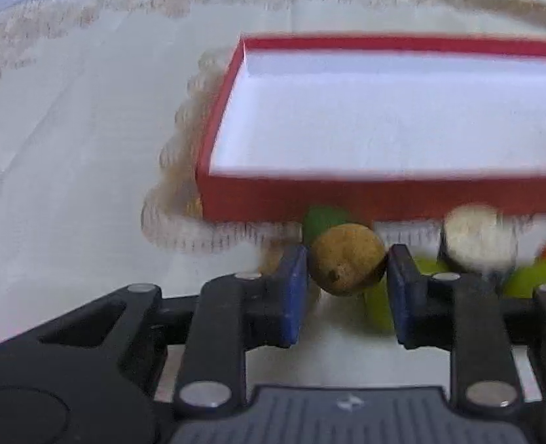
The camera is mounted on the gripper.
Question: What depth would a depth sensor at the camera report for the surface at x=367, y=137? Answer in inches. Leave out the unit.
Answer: 12

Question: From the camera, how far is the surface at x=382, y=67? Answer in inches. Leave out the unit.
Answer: 14

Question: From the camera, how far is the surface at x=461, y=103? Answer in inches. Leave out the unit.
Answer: 13

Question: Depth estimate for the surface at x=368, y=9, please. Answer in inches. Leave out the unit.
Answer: 20

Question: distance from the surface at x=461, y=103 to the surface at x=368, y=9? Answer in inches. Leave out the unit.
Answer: 10

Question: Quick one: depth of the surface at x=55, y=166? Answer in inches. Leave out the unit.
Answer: 12

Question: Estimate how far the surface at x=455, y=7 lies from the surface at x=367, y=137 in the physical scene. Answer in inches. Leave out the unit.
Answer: 14

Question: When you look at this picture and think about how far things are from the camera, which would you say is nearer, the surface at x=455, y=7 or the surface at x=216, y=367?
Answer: surface at x=216, y=367

